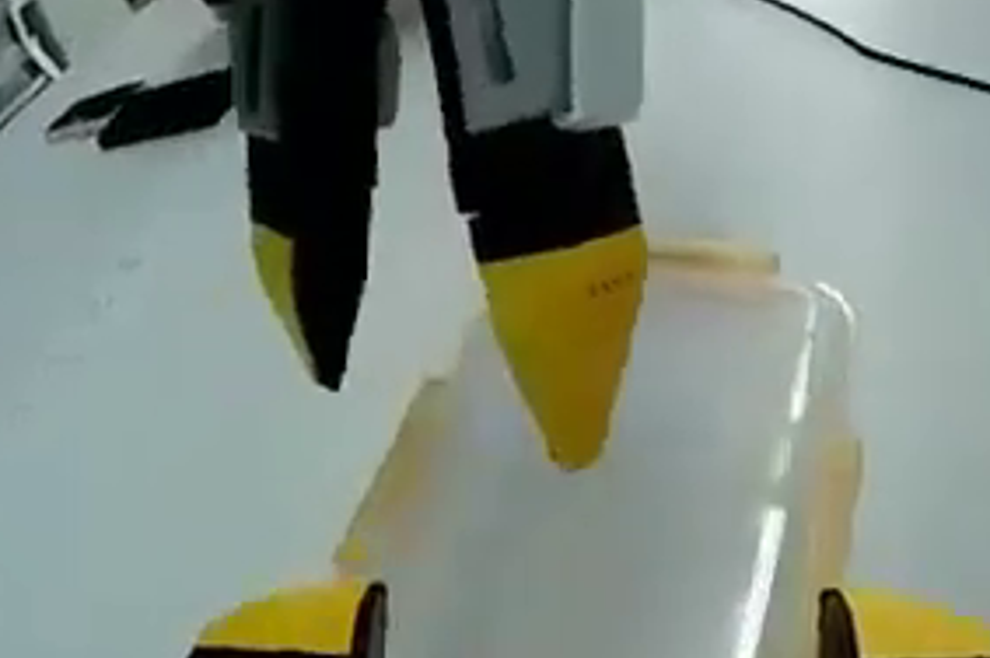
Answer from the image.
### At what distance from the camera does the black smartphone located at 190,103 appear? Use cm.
56.1 cm, roughly.

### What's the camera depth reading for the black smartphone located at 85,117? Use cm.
Its depth is about 63.8 cm.

